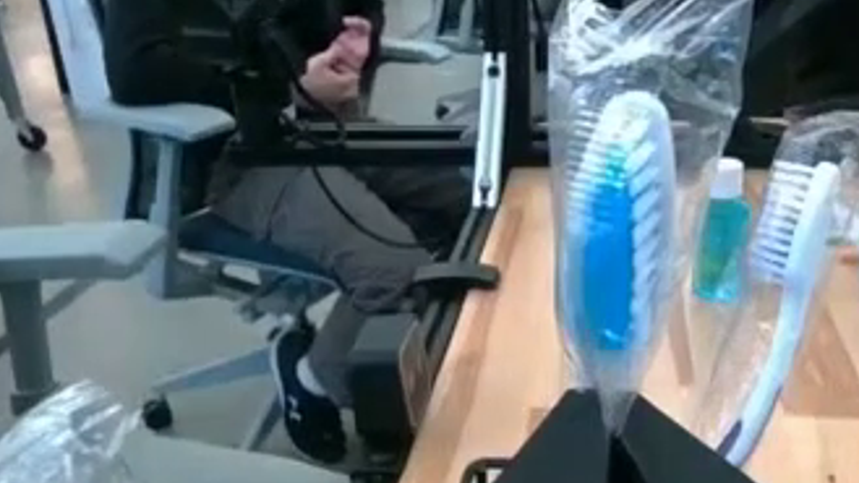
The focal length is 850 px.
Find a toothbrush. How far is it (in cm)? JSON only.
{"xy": [797, 212], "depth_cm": 19.7}
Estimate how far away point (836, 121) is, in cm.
19.5
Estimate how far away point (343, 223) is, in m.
1.33
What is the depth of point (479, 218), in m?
0.70
